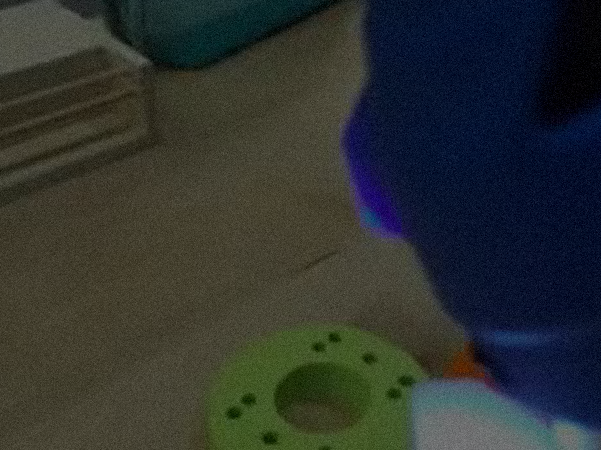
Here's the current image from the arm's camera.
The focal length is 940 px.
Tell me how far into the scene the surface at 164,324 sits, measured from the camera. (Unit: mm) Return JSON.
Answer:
{"result_mm": 431}
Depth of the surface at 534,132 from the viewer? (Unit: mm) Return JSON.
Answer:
{"result_mm": 94}
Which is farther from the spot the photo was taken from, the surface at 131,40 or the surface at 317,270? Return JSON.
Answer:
{"result": "surface at 131,40"}
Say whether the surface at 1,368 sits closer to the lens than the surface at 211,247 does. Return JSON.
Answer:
{"result": true}
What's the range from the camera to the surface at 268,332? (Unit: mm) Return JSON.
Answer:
{"result_mm": 425}
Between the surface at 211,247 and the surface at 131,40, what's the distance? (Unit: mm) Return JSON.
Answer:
{"result_mm": 207}
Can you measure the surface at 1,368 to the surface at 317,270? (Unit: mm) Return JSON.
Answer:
{"result_mm": 149}
